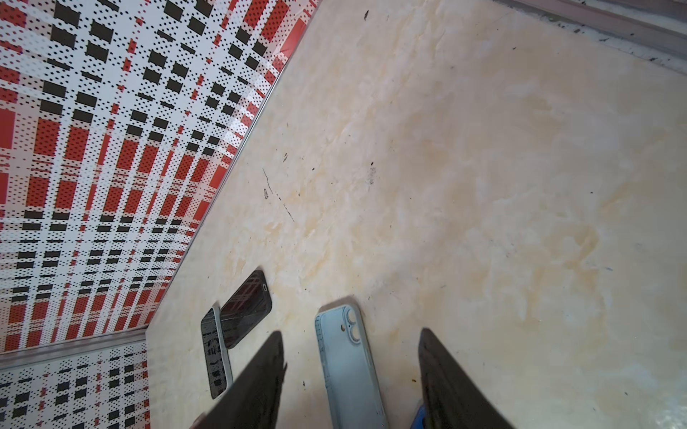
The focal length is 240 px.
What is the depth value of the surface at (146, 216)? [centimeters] Approx. 59.2 centimeters
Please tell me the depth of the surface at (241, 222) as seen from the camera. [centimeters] Approx. 48.9 centimeters
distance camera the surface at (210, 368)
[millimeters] Approx. 469 millimeters
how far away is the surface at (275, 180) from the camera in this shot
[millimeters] Approx. 430 millimeters
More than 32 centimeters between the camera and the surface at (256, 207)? Yes
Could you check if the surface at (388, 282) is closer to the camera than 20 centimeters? No
